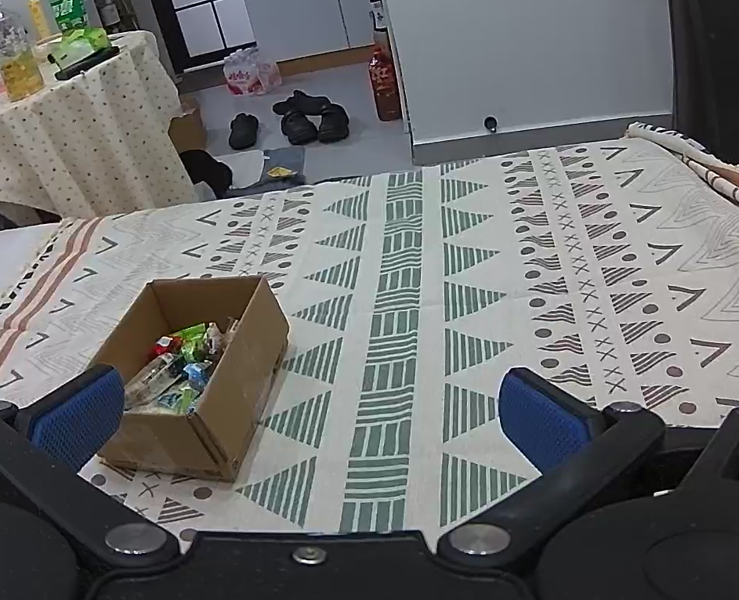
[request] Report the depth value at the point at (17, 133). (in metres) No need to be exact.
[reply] Close to 0.97 metres.
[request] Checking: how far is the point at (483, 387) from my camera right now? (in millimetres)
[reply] Roughly 550 millimetres from the viewpoint.
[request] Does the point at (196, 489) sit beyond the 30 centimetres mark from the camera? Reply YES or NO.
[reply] YES.
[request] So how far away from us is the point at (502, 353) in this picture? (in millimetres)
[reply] Roughly 584 millimetres from the viewpoint.
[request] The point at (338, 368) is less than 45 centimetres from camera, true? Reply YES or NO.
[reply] NO.
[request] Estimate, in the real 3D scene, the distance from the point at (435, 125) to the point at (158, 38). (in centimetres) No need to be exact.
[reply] ~235 centimetres
